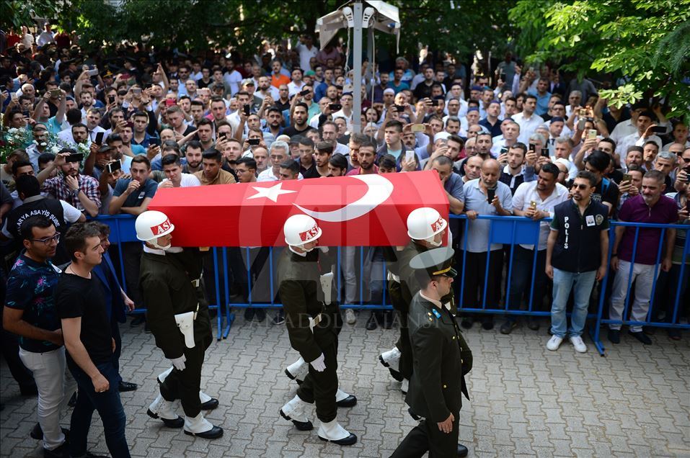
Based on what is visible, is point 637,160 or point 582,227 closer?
point 582,227

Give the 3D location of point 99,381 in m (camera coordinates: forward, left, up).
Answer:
(3.71, 1.53, -0.95)

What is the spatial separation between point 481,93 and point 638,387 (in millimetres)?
7207

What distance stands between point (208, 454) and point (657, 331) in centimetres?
467

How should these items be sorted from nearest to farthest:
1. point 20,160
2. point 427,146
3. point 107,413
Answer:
point 107,413 → point 20,160 → point 427,146

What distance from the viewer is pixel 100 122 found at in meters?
9.31

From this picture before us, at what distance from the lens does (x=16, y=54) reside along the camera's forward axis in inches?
575

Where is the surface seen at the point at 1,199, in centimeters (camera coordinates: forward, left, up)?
(564, 325, 28)

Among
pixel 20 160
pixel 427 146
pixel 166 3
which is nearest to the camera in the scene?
pixel 20 160

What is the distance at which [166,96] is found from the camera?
1096 cm

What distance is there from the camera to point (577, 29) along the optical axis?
7.79 m

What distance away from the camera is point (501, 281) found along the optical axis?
6434 millimetres

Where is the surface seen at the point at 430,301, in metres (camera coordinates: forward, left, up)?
(3.67, -0.53, -0.45)

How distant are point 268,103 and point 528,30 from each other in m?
4.46

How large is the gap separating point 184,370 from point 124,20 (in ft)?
39.5

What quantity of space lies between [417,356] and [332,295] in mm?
1136

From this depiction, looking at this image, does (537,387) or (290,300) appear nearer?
(290,300)

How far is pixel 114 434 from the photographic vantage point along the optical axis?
390 centimetres

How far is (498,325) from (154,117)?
6.39 m

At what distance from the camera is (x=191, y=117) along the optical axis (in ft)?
31.7

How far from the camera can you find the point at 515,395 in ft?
16.6

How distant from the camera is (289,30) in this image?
1553 cm
